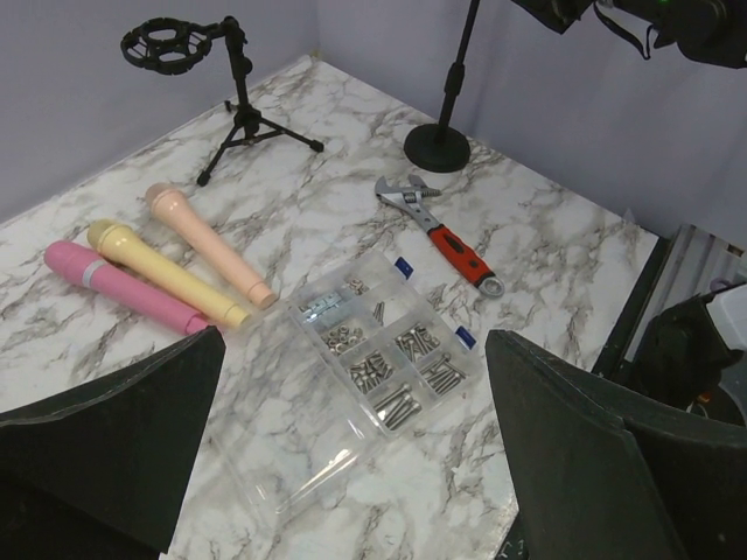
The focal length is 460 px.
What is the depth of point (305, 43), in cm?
88.7
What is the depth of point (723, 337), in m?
0.419
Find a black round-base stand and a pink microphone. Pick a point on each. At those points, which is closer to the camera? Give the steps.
Black round-base stand: pixel (447, 156), depth ≈ 73.4 cm
Pink microphone: pixel (76, 263), depth ≈ 52.7 cm
Depths: 52.7 < 73.4
Closer to the camera: pink microphone
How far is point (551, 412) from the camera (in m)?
0.097
